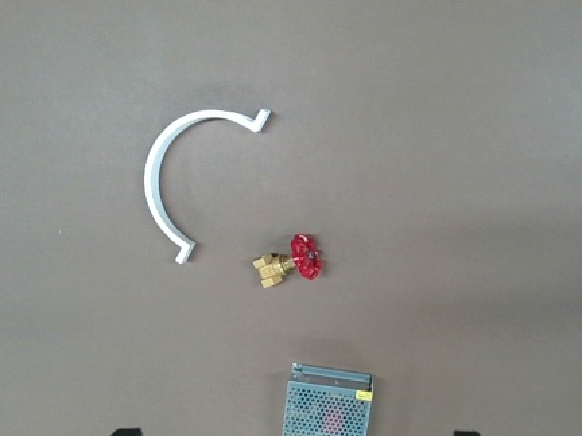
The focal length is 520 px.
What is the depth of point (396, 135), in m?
0.582
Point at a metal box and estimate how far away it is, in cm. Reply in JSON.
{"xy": [328, 408], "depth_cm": 61.2}
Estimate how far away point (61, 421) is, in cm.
66.9
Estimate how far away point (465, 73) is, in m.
0.566
